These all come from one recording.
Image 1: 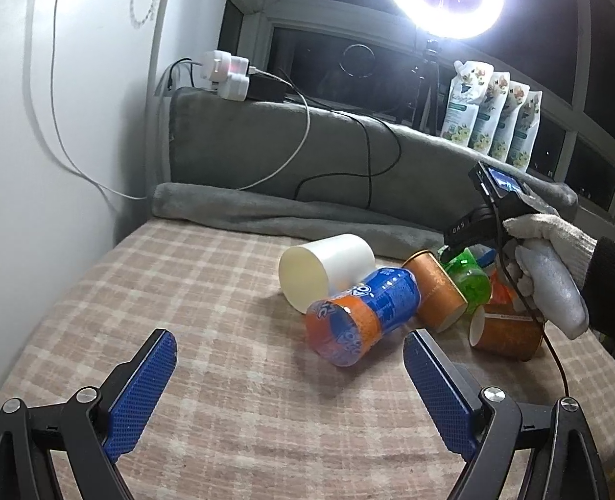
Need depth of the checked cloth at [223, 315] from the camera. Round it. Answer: 11 inches
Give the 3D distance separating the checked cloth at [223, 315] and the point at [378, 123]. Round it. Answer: 14 inches
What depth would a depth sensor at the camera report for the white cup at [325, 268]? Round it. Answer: 11 inches
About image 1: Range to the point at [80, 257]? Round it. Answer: 13 inches
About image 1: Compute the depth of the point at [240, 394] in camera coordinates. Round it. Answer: 8 inches
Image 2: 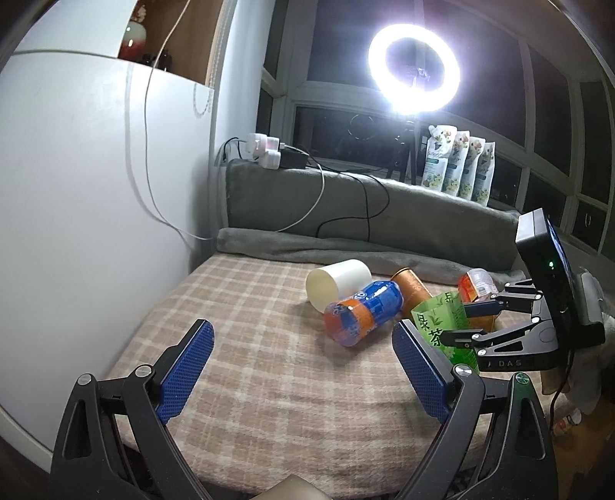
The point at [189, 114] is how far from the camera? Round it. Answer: 15 inches
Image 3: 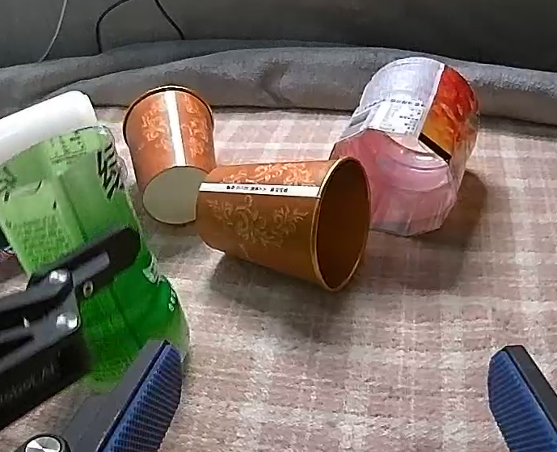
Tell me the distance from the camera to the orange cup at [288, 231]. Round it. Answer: 10 inches
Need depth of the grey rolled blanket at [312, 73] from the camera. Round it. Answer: 16 inches
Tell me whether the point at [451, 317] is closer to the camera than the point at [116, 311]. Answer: No
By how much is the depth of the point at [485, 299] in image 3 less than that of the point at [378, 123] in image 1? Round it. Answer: 7 inches
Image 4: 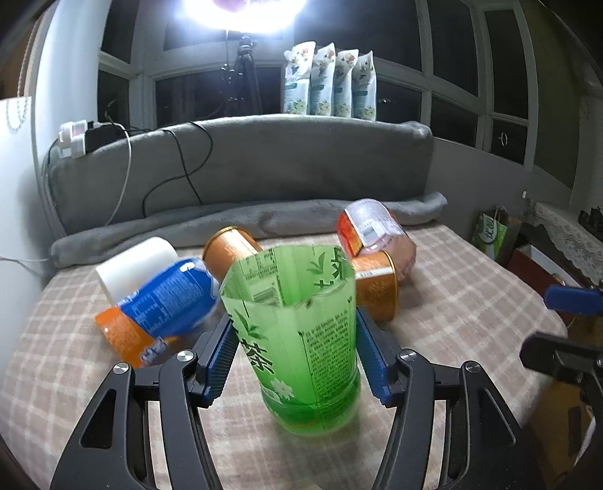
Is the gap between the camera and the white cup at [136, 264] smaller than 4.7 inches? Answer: No
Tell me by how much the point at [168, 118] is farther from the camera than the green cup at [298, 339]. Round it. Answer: 31 inches
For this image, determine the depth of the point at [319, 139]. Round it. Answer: 14 inches
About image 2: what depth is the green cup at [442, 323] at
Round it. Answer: 8 inches
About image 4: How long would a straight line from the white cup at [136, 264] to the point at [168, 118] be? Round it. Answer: 41 inches
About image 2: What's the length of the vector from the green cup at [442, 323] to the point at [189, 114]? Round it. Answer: 21 inches
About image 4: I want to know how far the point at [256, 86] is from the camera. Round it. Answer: 15 inches
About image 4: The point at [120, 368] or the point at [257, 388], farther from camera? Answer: The point at [257, 388]
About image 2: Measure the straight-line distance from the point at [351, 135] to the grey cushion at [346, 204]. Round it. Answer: 33 inches
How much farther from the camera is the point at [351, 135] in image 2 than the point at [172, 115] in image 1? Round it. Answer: 29 inches
